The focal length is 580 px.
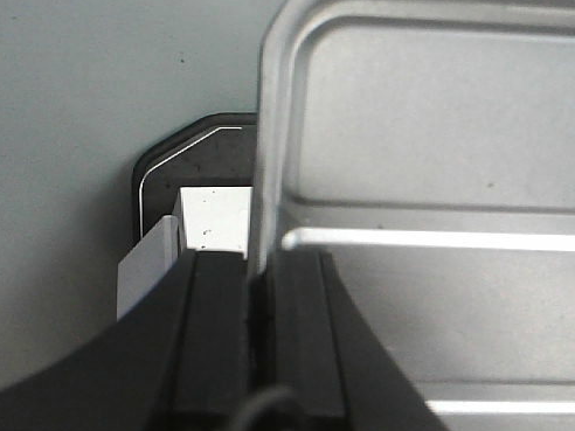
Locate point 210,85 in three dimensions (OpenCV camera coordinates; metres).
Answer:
(-0.127, -0.217, 0.935)

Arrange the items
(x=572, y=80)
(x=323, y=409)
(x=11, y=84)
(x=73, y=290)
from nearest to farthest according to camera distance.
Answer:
(x=323, y=409), (x=572, y=80), (x=11, y=84), (x=73, y=290)

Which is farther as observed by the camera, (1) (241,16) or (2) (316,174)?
(1) (241,16)

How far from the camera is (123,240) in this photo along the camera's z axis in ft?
3.51

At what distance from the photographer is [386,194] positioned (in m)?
0.13

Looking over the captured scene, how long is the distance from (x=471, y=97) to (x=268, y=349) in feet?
0.24

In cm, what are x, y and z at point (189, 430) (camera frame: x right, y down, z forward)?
(-1.2, 2.7, 7.4)

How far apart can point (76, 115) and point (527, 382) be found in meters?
0.85

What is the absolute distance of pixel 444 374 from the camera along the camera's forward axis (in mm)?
156

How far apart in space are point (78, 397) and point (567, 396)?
14.1 cm

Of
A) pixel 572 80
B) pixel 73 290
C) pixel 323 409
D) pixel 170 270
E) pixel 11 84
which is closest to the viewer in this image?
pixel 323 409

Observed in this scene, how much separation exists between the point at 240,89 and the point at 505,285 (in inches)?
34.74

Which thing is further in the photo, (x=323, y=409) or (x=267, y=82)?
(x=267, y=82)

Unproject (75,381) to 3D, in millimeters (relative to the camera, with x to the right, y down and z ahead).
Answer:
(-26, 20, 70)

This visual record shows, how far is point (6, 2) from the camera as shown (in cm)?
82.9

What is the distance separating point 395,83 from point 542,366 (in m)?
0.09

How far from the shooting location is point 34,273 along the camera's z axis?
38.82 inches

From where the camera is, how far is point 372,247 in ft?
0.45

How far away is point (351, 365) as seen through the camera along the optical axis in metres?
0.08

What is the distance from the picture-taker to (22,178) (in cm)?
91.0

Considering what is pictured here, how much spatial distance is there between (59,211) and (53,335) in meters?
0.31

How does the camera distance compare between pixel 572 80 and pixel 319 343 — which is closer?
pixel 319 343

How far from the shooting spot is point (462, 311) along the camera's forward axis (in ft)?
0.49
